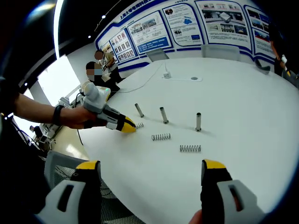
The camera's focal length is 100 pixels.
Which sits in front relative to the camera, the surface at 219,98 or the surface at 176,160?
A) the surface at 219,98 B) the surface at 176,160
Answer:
B
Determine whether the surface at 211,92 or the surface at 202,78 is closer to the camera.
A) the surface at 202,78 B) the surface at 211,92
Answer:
B
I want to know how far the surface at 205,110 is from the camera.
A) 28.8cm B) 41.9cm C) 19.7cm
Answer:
A
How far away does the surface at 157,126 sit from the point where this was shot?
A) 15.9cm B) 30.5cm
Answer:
B
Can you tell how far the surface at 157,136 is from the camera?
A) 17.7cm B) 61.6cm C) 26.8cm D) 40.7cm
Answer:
C
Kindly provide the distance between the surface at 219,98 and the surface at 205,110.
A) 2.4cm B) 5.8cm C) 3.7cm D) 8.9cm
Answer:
D
